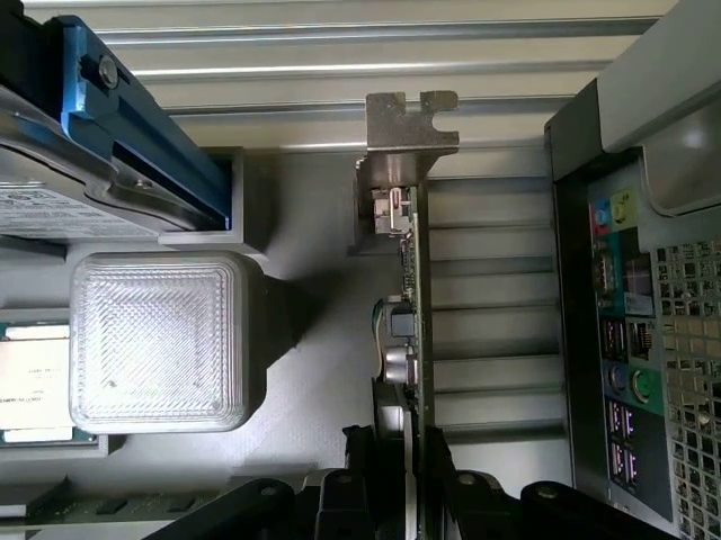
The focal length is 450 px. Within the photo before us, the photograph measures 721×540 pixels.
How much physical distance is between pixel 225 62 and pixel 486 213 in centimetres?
15.0

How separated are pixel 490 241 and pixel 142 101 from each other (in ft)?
0.534

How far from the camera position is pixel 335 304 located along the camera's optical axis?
210 mm

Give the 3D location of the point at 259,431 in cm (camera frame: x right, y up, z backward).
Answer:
(-4.6, -7.2, -20.5)

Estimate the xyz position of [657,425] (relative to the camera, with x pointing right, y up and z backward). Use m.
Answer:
(0.110, -0.056, -0.162)

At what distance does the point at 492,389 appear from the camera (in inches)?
8.39

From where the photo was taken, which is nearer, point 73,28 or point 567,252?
point 73,28

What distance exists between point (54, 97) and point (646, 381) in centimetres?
20.1

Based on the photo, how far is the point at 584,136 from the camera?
176 mm

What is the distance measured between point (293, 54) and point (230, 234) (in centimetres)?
10.9

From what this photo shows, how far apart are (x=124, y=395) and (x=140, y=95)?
2.83 inches

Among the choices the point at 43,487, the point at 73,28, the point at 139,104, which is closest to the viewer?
the point at 73,28

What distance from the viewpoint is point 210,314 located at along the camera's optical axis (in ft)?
0.219

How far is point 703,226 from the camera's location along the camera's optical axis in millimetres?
137

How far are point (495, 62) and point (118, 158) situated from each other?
0.192 metres

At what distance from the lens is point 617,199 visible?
0.587ft

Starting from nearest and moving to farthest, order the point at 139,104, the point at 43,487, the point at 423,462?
the point at 139,104 < the point at 423,462 < the point at 43,487

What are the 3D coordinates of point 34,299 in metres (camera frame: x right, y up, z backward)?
(-0.152, -0.012, -0.205)

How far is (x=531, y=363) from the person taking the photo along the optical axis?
213 millimetres

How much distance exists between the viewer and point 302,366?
0.208 meters

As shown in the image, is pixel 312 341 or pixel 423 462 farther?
pixel 312 341

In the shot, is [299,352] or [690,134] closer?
[690,134]

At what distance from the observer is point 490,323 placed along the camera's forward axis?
0.704 ft
